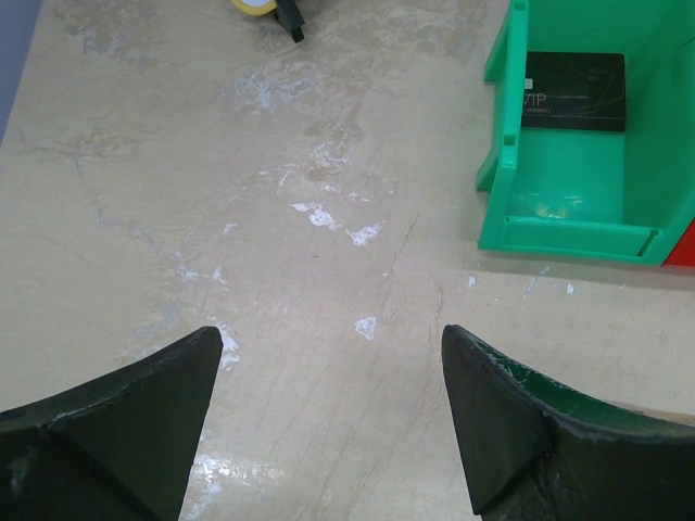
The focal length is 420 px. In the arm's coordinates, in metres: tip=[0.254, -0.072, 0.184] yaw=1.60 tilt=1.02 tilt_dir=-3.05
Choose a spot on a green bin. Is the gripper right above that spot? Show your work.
Green bin: pixel (602, 192)
Spot straight below the gripper: (360, 340)
Error right in the image ≈ 0.183 m
Error up in the image ≈ 0.110 m
Image right, in the arm's axes = (cos(yaw), sin(yaw)) = (cos(1.60), sin(1.60)) = (-0.029, 1.000)
Image up, in the arm's axes = (-sin(yaw), cos(yaw)) = (-1.000, -0.029)
Move = error right × image right + error up × image up = 0.183 × (-0.029, 1.000) + 0.110 × (-1.000, -0.029) = (-0.115, 0.180) m
Goal = tip + move = (0.254, -0.072) + (-0.115, 0.180) = (0.139, 0.108) m
Length of the move = √((-0.115)² + 0.180²) = 0.214 m
Lined up (within 0.02 m)? 0.214 ≥ 0.02, so no
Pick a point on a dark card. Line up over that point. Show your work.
Dark card: pixel (576, 89)
Spot straight below the gripper: (360, 340)
Error right in the image ≈ 0.168 m
Error up in the image ≈ 0.190 m
Image right, in the arm's axes = (cos(yaw), sin(yaw)) = (cos(1.60), sin(1.60)) = (-0.029, 1.000)
Image up, in the arm's axes = (-sin(yaw), cos(yaw)) = (-1.000, -0.029)
Move = error right × image right + error up × image up = 0.168 × (-0.029, 1.000) + 0.190 × (-1.000, -0.029) = (-0.195, 0.162) m
Goal = tip + move = (0.254, -0.072) + (-0.195, 0.162) = (0.059, 0.090) m
Length of the move = √((-0.195)² + 0.162²) = 0.254 m
Already lined up (within 0.02 m)? 0.254 ≥ 0.02, so no
